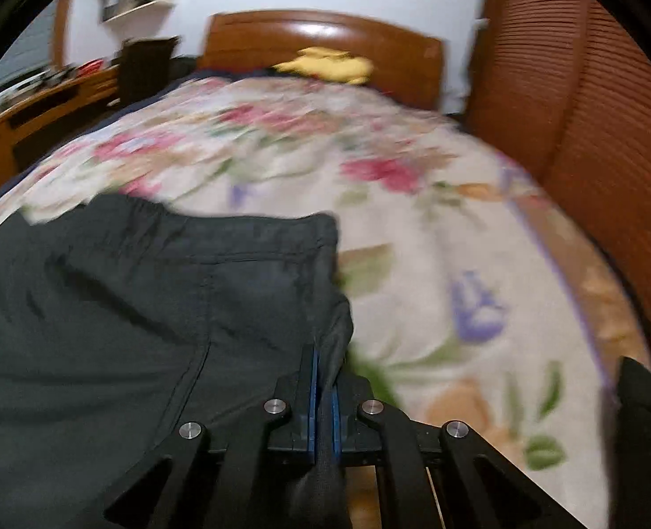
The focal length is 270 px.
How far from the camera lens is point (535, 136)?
0.668 meters

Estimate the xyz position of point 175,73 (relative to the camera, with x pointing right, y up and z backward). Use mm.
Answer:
(-826, 1109, -1176)

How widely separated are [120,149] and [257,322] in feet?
2.051

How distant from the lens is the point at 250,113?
78.5 centimetres

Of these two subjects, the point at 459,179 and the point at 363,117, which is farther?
the point at 363,117

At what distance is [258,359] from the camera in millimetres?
162

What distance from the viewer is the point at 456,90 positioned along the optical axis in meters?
1.437

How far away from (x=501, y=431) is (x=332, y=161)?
1.621 feet

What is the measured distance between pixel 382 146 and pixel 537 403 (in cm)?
61.5

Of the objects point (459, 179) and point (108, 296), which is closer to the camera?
point (108, 296)

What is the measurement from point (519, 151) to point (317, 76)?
3.595ft

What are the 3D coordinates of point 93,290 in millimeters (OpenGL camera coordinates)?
(-192, -16, -179)

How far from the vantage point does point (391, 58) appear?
1.369 metres

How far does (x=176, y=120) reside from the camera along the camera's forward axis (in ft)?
2.255

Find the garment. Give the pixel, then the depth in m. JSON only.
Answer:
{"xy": [125, 319], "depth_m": 0.168}

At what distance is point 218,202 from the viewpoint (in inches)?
14.14

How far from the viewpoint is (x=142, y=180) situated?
1.294 feet

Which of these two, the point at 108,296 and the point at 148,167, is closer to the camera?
the point at 108,296
